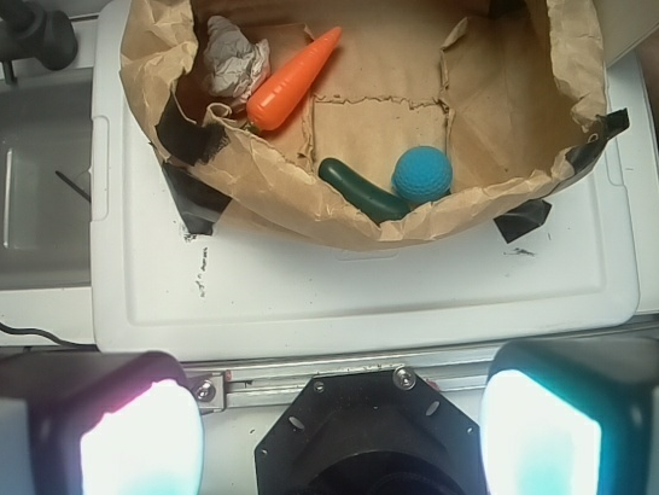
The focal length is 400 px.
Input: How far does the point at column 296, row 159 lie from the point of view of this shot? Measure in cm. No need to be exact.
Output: 30 centimeters
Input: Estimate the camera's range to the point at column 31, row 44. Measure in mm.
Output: 299 millimeters
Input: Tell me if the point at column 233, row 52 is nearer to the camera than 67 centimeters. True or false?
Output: true
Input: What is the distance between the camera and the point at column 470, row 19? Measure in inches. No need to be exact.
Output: 12 inches
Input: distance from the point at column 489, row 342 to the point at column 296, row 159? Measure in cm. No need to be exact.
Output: 20 centimeters
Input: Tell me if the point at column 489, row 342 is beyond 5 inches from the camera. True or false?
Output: true
